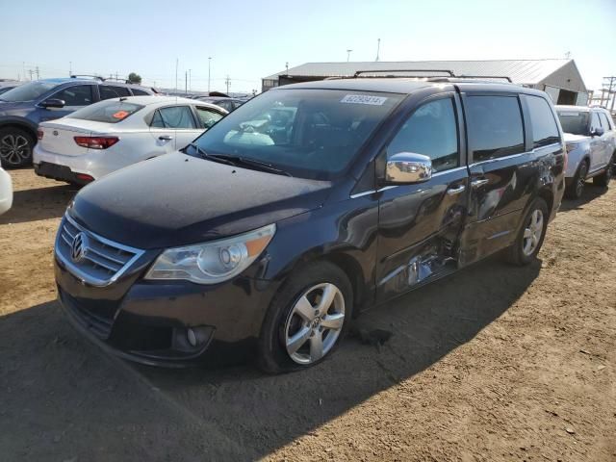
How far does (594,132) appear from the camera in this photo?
9453 millimetres

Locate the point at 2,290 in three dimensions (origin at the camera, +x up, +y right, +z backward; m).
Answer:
(-0.46, -2.40, -3.81)

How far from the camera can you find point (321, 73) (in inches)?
1668

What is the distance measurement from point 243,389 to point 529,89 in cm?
410

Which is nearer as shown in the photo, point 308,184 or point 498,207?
point 308,184

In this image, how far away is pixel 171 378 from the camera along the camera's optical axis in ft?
9.33

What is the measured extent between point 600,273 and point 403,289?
3.04 metres

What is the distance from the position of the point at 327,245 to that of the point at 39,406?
1.74 m

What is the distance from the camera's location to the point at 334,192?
2867 millimetres

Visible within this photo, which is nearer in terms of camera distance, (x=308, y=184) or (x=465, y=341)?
(x=308, y=184)

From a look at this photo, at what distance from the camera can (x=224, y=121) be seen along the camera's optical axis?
414 centimetres

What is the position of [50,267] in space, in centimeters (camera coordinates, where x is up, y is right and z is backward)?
(-32, -229, -430)

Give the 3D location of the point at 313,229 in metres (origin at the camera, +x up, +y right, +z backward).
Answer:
(0.01, 0.03, -2.70)

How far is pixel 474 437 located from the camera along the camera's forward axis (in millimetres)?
2561

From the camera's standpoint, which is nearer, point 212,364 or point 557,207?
point 212,364

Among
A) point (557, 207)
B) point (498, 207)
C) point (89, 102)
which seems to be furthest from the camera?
point (89, 102)

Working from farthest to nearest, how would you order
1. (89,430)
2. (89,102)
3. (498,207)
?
(89,102) > (498,207) > (89,430)

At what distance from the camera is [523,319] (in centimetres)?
399

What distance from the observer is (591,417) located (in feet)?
9.15

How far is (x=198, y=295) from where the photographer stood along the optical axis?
7.88ft

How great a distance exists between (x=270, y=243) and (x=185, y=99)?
5.75 meters

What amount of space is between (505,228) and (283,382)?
271cm

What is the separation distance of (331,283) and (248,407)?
833 mm
